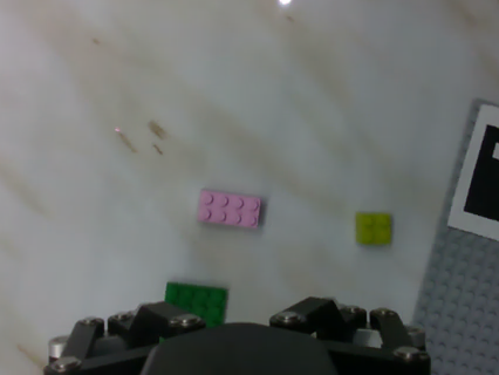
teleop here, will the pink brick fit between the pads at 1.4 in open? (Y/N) Y
